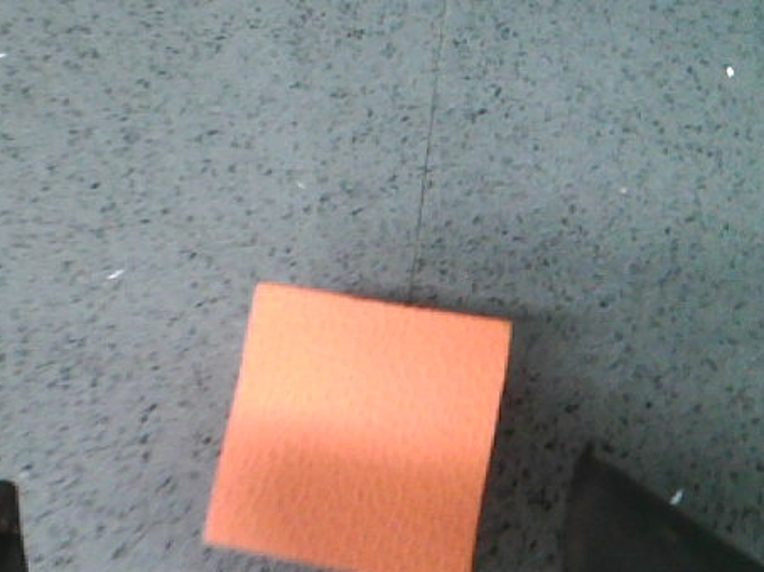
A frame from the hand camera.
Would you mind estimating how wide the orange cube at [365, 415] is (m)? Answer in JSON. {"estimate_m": 0.058}
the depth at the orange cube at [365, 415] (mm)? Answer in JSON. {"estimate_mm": 188}
